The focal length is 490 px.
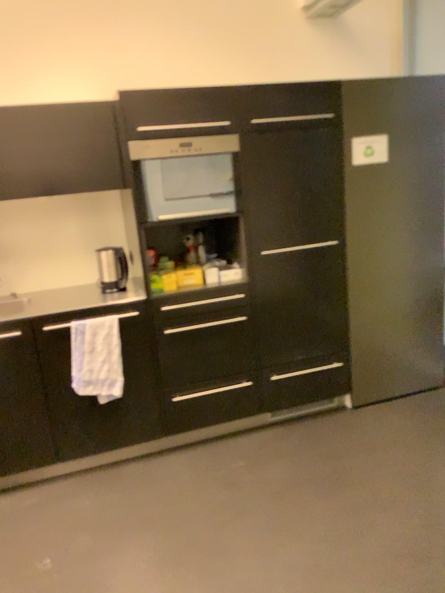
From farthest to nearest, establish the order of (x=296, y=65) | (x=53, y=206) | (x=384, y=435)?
(x=296, y=65) > (x=53, y=206) > (x=384, y=435)

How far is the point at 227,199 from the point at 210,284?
0.45 meters

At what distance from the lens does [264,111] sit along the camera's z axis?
243 centimetres

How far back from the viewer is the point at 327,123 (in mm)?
2539

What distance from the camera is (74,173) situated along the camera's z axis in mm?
2467

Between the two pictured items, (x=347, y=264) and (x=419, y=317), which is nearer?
(x=347, y=264)

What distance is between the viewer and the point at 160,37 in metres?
2.78

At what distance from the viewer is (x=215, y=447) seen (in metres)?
2.67

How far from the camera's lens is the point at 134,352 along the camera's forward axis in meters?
2.49

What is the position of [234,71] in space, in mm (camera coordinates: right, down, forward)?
(76, -1312, 2938)

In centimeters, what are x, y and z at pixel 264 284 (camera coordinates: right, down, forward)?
(23, -3, 262)

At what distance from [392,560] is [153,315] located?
147 centimetres

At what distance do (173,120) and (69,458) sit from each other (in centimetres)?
178

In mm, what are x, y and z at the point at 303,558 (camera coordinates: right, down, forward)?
(315, 1028, 1873)

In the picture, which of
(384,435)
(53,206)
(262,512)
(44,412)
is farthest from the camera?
(53,206)

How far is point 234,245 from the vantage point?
279 cm

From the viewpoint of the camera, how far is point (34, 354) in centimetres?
236

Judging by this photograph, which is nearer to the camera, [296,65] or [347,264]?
[347,264]

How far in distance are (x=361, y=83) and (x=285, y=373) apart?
1609 mm

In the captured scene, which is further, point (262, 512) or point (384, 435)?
point (384, 435)

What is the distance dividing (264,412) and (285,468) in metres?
0.42

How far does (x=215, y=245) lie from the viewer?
2859 mm

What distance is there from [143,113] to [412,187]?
5.05ft
